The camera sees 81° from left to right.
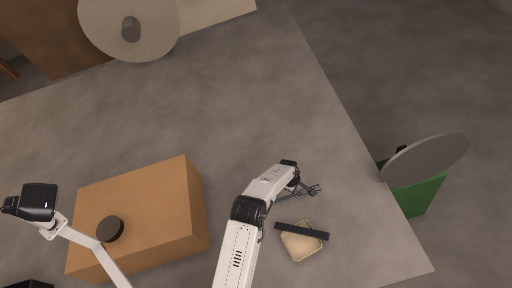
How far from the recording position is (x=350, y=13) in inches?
124.84

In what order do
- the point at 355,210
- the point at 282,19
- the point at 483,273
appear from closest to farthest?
the point at 355,210 < the point at 483,273 < the point at 282,19

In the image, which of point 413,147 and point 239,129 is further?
point 239,129

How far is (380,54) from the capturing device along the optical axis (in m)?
2.74

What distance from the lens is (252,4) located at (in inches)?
84.91

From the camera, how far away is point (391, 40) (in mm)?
2811

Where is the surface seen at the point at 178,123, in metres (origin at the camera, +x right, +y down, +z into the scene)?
(-0.448, -0.119, 1.749)

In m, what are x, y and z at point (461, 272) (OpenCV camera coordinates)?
(1.138, 0.711, 1.674)

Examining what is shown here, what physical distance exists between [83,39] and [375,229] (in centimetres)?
221.5

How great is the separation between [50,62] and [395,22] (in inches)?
118.40

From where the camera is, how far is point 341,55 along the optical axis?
284.9 cm

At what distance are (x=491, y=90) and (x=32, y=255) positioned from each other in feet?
10.22

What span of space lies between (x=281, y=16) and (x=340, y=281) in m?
1.73

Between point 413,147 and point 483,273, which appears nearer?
point 413,147

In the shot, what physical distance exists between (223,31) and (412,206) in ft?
5.51

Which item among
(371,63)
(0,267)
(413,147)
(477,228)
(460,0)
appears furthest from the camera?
(460,0)

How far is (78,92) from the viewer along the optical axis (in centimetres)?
215.3

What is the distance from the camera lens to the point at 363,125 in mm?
2357

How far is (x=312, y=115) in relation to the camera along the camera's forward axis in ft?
5.12

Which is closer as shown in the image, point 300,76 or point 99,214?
point 99,214

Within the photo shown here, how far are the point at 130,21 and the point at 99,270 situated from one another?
55.50 inches

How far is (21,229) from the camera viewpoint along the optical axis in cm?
157.2

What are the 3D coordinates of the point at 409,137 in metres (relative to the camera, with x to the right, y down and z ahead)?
(1.122, -0.047, 2.210)
